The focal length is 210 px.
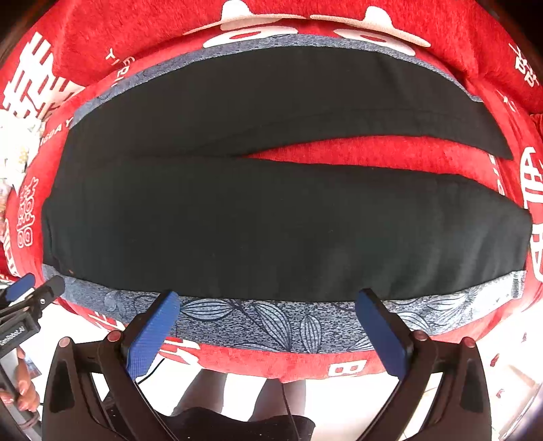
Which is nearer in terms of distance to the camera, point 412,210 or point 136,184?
point 412,210

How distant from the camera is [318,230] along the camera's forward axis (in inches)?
5.70

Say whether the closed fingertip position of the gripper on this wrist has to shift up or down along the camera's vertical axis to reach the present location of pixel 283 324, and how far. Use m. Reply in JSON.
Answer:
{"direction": "down", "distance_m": 0.036}

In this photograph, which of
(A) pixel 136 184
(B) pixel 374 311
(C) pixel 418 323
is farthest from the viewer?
(A) pixel 136 184

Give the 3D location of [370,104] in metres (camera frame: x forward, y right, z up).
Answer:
(0.165, 0.105, 0.126)

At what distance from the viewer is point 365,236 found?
13.9cm

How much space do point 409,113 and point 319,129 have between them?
10.8cm

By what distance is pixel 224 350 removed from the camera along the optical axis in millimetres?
169

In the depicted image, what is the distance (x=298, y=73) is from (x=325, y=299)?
0.759 feet

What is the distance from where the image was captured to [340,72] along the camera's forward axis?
18.2 centimetres

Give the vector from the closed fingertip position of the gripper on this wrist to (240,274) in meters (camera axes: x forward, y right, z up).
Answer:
(0.024, -0.021, 0.003)

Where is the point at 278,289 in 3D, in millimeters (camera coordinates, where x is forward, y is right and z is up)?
(149, 8, -44)

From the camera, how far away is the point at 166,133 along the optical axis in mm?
195

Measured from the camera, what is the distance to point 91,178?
0.204 metres

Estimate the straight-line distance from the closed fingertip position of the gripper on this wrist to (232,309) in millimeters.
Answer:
46

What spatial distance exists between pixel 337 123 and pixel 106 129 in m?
0.309

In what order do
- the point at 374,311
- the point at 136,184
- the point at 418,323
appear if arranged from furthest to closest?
the point at 136,184, the point at 418,323, the point at 374,311

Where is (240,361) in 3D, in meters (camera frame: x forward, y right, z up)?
(0.171, -0.025, -0.126)

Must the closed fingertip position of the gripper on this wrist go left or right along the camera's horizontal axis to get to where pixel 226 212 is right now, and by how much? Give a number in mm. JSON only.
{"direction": "left", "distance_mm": 32}

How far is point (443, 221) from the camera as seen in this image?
129mm

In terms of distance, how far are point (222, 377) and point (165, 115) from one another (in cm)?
63.0

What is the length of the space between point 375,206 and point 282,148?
3.58 inches

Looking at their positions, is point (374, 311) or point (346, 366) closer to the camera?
point (374, 311)

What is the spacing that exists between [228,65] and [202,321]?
28.4 cm

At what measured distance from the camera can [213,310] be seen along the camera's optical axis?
0.158m

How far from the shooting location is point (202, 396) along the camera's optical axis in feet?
1.232
